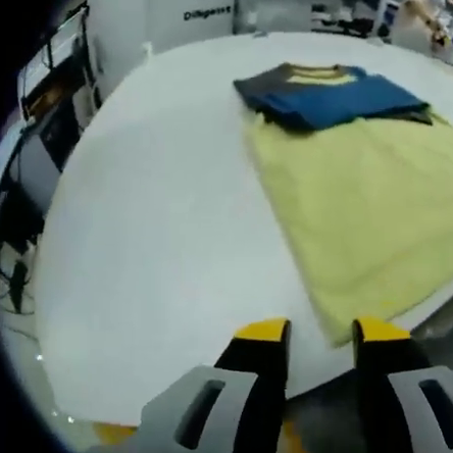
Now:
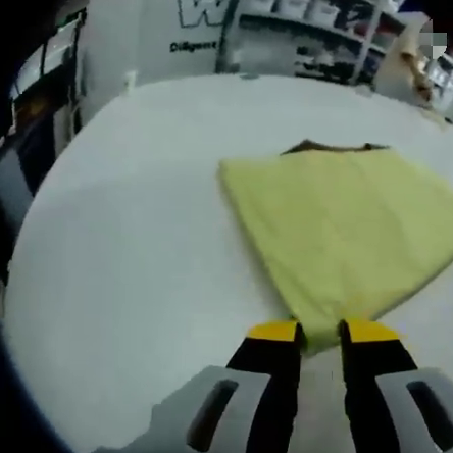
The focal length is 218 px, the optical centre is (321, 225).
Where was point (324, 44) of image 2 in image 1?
[341, 1]
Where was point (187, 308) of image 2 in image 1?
[192, 164]
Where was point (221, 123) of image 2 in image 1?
[232, 70]
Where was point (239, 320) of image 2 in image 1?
[222, 167]
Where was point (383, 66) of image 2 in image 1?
[397, 18]
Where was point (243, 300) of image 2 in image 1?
[228, 157]
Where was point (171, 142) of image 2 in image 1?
[192, 86]
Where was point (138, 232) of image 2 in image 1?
[167, 135]
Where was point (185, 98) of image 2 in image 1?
[202, 57]
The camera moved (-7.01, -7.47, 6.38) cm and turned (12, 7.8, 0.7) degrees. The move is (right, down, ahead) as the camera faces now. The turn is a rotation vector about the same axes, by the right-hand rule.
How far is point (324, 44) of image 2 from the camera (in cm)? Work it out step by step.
Match in image 1: (341, 1)
Lens distortion: too large to triangulate
Estimated depth ~ 217.3 cm
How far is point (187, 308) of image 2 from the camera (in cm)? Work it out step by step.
Match in image 1: (192, 164)
Lens distortion: too large to triangulate
Estimated depth ~ 11.2 cm
